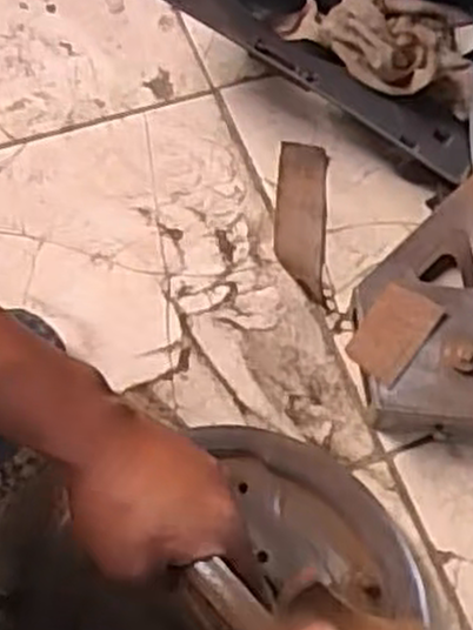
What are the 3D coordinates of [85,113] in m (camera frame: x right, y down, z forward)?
(-0.146, -0.195, 0.877)

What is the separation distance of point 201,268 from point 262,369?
10.7cm

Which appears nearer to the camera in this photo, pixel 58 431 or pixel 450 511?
pixel 58 431

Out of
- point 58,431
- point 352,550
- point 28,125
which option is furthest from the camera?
point 28,125

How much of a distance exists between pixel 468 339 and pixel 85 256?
13.42 inches

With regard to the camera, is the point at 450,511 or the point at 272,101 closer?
the point at 450,511

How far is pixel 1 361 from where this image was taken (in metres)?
0.422

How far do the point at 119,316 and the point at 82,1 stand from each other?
335 millimetres

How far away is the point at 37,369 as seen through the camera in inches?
17.00

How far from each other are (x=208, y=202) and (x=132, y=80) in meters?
0.150

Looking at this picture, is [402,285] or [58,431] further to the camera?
[402,285]

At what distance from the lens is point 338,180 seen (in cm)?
90.6

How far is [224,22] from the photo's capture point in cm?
81.4

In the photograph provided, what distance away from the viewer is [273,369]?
0.833m

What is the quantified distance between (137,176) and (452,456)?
0.379m

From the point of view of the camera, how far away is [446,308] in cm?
80.3

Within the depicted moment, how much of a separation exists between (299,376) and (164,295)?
14.1 centimetres

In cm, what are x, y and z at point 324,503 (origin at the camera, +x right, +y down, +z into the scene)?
(7.0, 15.1, 77.3)

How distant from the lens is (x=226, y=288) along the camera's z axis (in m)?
0.849

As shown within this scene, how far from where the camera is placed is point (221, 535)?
46.3 centimetres

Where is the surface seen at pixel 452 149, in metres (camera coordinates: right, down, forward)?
(0.208, -0.160, 0.893)

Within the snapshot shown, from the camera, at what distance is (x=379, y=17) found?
849 mm

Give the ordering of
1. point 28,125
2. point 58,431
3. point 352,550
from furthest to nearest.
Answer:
point 28,125 → point 352,550 → point 58,431
